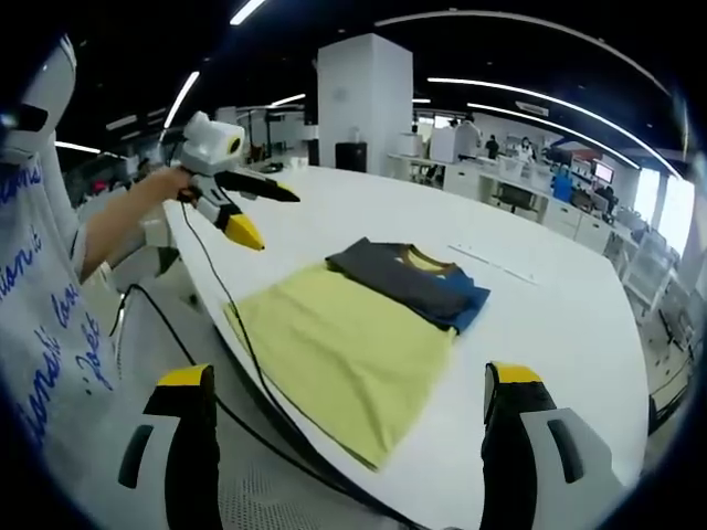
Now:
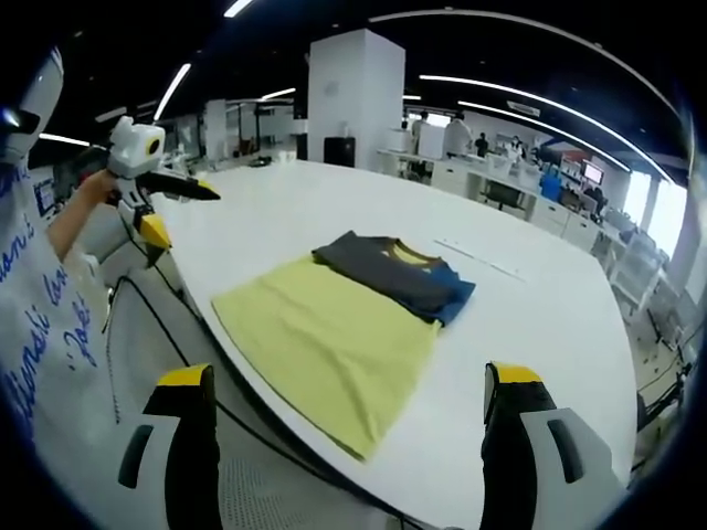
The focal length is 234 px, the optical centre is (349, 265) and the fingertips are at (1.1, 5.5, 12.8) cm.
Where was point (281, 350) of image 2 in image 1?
[294, 358]
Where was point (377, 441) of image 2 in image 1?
[390, 451]
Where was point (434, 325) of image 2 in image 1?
[449, 332]
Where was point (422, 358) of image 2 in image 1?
[437, 366]
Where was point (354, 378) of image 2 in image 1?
[367, 387]
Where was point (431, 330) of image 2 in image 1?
[446, 338]
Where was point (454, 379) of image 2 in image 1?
[468, 387]
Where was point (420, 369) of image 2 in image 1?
[434, 377]
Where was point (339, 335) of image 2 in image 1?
[352, 343]
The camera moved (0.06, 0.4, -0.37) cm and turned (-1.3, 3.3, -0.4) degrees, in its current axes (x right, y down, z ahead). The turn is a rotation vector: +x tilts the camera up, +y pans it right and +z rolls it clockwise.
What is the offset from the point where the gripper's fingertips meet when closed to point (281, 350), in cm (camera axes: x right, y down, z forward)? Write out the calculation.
Same point in image 1: (294, 358)
Lens distortion: small
Corrected for the turn = (294, 358) rotated by (1.3, -3.3, 0.4) degrees = (279, 353)
Disparity in y = 353 - 350 = 3 px, too small to triangulate
Estimated depth ≈ 31.5 cm
Right of the camera ≈ -9.9 cm
Down from the camera ≈ 12.4 cm
Offset = (right, down, depth) - fingertips = (-9.9, 12.4, 31.5) - (1.1, 5.5, 12.8) = (-11.0, 6.9, 18.7) cm
If I closed now, would that point be between the fingertips? no
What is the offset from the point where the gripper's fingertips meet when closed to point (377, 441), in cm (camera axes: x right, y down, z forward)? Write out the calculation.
Same point in image 1: (390, 451)
Lens distortion: too large to triangulate
Estimated depth ≈ 20.7 cm
Right of the camera ≈ 3.2 cm
Down from the camera ≈ 19.9 cm
Offset = (right, down, depth) - fingertips = (3.2, 19.9, 20.7) - (1.1, 5.5, 12.8) = (2.1, 14.4, 7.9) cm
If I closed now, would that point be between the fingertips? no
